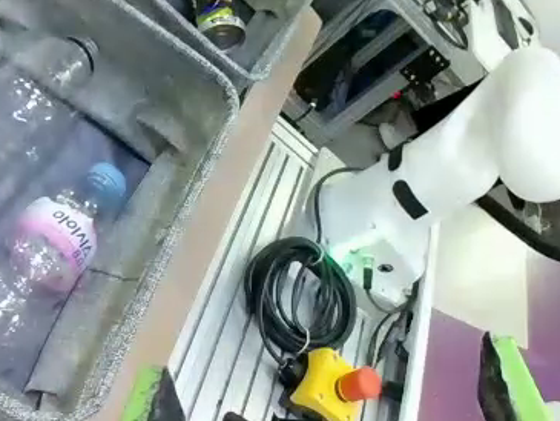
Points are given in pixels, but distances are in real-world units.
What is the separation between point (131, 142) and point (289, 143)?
0.26m

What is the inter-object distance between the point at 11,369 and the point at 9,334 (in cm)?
2.7

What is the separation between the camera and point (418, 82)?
1757mm

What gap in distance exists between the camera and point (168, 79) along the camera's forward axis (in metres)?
0.48

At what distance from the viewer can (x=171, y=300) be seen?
455 millimetres

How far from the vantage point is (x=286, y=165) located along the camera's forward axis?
66.7 centimetres

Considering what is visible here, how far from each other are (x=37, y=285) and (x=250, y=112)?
0.33 meters

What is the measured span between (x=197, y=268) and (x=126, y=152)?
121 millimetres

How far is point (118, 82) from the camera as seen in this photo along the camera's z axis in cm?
48.5

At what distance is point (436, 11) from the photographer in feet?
5.26

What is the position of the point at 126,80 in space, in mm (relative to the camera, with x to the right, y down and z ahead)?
(-141, -119, 488)

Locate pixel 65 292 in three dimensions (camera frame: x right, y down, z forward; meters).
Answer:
(-0.162, 0.061, 0.396)

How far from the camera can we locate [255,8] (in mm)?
726

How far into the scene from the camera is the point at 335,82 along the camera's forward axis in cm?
190.2

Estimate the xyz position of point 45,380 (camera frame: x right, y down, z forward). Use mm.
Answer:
(-160, 114, 343)

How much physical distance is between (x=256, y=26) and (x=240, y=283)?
34.8 cm

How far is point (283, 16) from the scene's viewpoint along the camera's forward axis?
0.70 m
